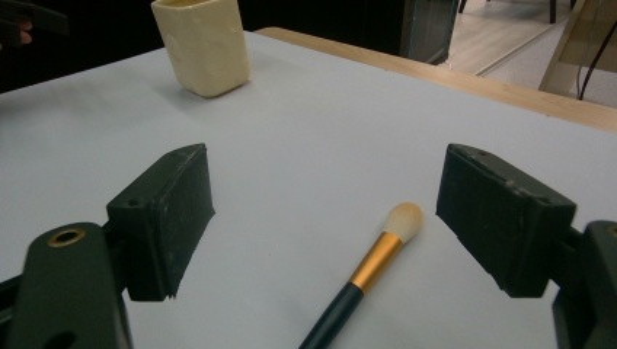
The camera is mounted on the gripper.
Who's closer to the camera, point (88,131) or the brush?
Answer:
brush
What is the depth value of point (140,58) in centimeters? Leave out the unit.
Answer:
56.7
